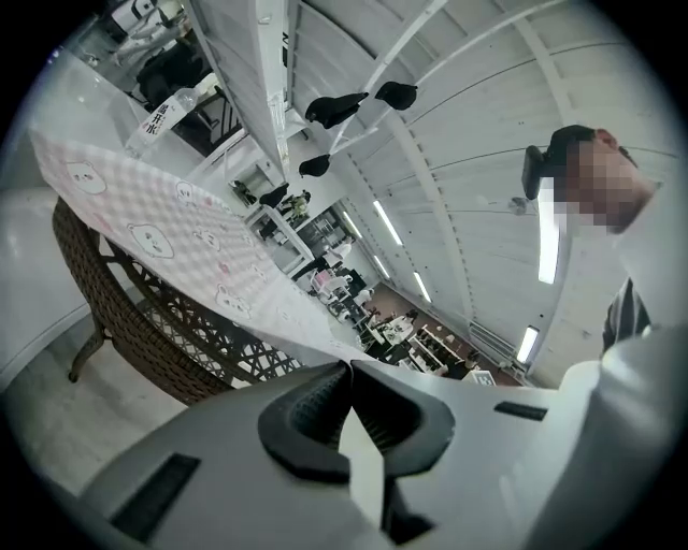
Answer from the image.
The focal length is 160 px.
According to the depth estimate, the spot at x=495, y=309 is 2.66 m from the camera.
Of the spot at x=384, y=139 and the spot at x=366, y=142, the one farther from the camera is the spot at x=366, y=142.
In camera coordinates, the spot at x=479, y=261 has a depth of 2.44 m.
